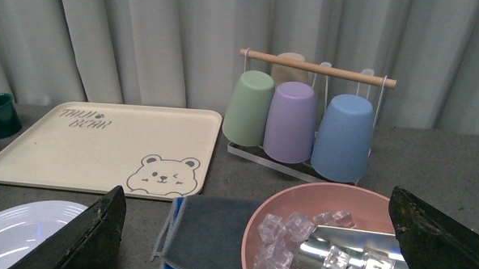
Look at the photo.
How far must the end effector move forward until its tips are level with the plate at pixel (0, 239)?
Moving straight along its axis, the tool tip reaches the level of the plate at pixel (0, 239) after 20.2cm.
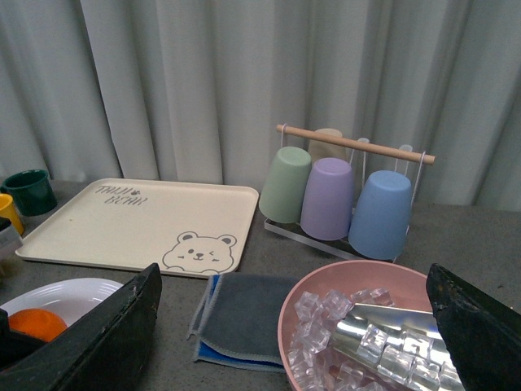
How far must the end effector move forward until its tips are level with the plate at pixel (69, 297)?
Moving straight along its axis, the tool tip reaches the level of the plate at pixel (69, 297) after 22.8cm.
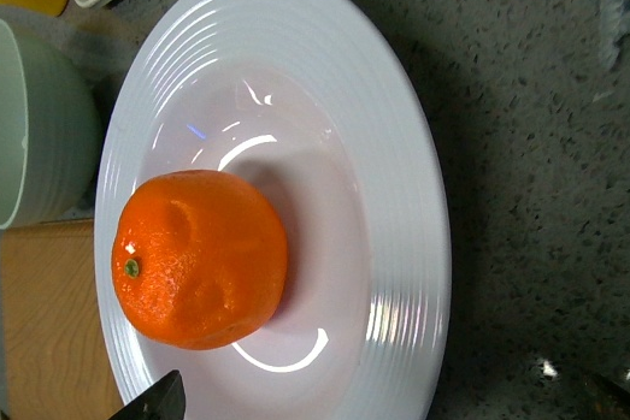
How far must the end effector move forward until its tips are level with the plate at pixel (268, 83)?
Moving straight along its axis, the tool tip reaches the level of the plate at pixel (268, 83) after 12.3cm.
